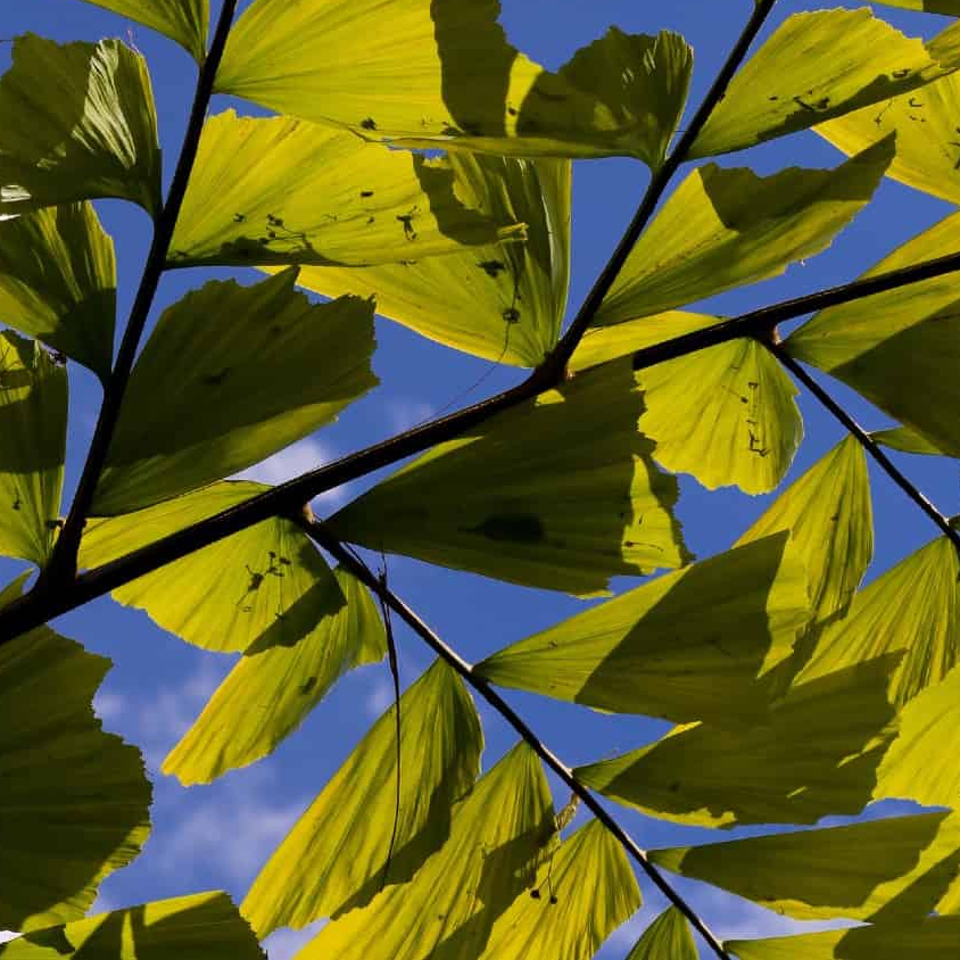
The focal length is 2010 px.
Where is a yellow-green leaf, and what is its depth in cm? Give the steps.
Position in the image: (534, 495)
Edges: (327, 526), (673, 479)
Size in pixels = √((673 − 327)² + (526 − 479)²) = 349 px
Actual size ≈ 16.5 cm
Depth = focal length × actual size / size in pixels = 2010 × 16.5 / 349 = 95.0 cm
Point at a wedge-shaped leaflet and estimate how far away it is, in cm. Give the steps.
Position in the image: (443, 61)
Edges: (241, 21), (680, 110)
Size in pixels = √((680 − 241)² + (110 − 21)²) = 448 px
Actual size ≈ 19.4 cm
Depth = focal length × actual size / size in pixels = 2010 × 19.4 / 448 = 87.0 cm
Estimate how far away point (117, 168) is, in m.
0.87
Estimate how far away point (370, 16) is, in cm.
86.9
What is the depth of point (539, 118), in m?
0.86
